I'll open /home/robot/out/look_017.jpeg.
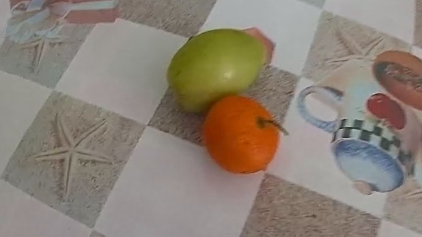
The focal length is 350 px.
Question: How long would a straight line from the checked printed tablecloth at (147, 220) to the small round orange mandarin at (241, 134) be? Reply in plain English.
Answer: The vector from the checked printed tablecloth at (147, 220) to the small round orange mandarin at (241, 134) has a length of 60mm.

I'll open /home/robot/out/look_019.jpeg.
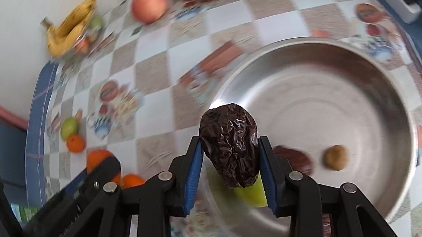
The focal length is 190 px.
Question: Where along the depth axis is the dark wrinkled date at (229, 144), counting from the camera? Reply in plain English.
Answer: The estimated depth of the dark wrinkled date at (229, 144) from the camera is 105mm.

